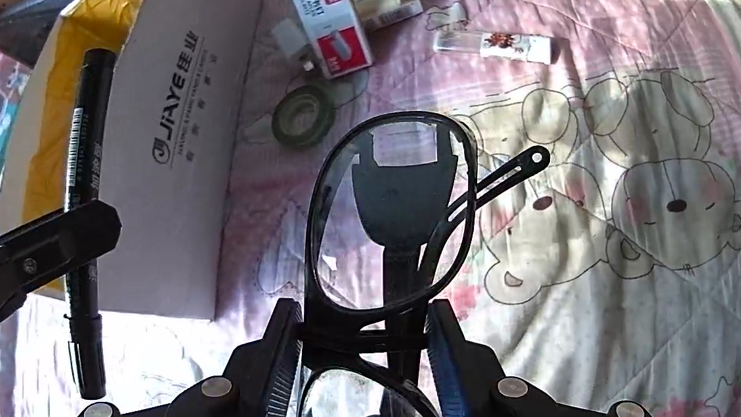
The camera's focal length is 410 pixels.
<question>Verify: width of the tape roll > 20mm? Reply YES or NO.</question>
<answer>YES</answer>
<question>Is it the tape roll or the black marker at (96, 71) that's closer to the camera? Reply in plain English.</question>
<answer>Should be the black marker.</answer>
